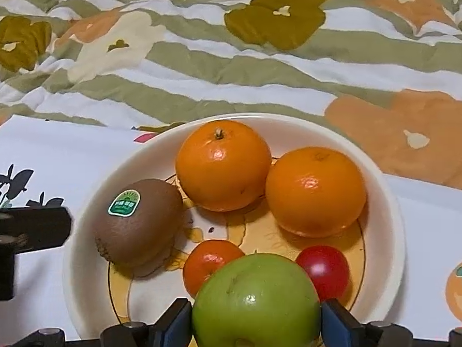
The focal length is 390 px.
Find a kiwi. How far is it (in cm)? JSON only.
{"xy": [139, 222], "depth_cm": 21.4}
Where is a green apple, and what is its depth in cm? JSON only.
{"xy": [257, 308], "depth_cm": 11.9}
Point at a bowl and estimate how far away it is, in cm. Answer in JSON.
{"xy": [102, 294], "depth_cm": 21.9}
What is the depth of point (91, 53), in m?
0.849
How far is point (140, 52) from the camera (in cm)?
76.9
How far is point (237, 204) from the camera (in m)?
0.237
